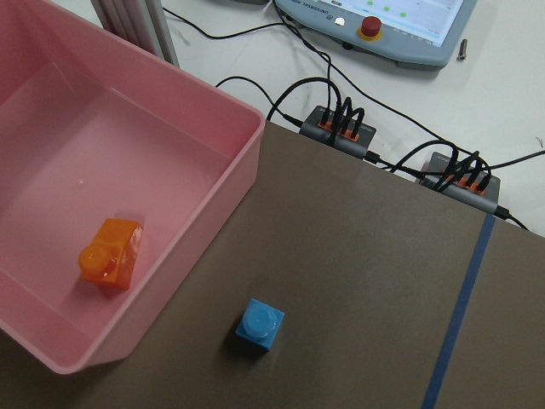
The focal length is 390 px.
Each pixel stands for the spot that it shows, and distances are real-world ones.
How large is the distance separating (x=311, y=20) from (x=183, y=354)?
20.55 inches

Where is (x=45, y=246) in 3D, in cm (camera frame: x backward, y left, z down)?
(-38.9, 22.5, 4.3)

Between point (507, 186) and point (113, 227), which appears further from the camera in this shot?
point (507, 186)

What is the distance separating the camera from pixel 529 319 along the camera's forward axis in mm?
367

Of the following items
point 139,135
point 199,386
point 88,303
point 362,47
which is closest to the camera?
point 199,386

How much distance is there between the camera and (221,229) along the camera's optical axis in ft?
1.31

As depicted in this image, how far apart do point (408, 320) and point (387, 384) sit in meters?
0.06

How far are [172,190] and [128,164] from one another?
0.196 ft

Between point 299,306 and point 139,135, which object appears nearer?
point 299,306

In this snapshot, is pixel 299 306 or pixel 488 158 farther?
pixel 488 158

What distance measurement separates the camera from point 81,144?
1.427 feet

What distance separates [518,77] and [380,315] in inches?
19.05

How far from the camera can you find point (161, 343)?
0.35m

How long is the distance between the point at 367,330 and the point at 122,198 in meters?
0.28

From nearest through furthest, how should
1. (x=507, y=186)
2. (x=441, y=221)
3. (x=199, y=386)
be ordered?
1. (x=199, y=386)
2. (x=441, y=221)
3. (x=507, y=186)

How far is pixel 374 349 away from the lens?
355 mm

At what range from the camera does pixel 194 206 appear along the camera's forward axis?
0.41 m

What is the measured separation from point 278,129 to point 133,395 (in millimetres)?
300

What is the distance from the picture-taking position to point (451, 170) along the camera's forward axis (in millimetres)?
466

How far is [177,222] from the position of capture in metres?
0.40

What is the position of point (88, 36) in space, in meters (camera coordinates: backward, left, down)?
(-0.388, 0.182, -0.165)

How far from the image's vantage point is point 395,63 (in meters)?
0.62

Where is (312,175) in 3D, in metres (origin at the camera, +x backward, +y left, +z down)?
(-0.425, -0.043, -0.029)
